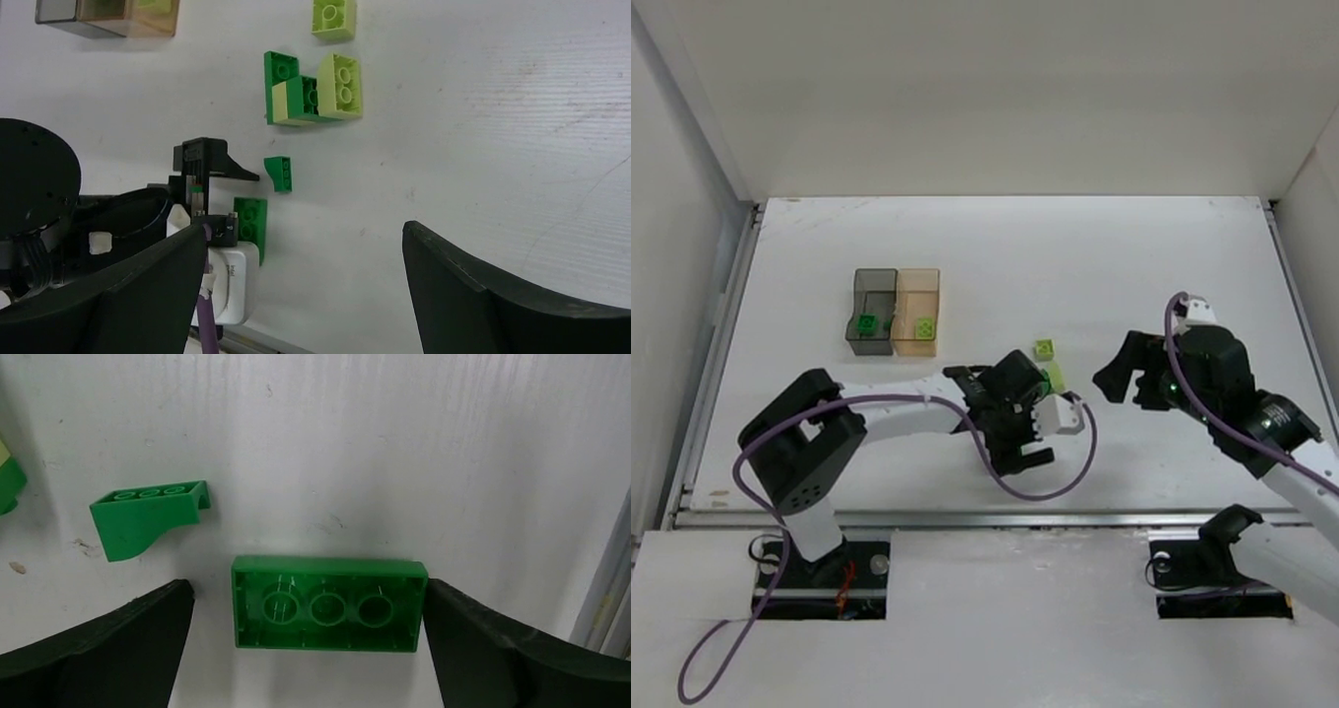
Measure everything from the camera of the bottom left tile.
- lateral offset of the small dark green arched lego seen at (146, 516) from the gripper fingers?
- 4.6 cm left
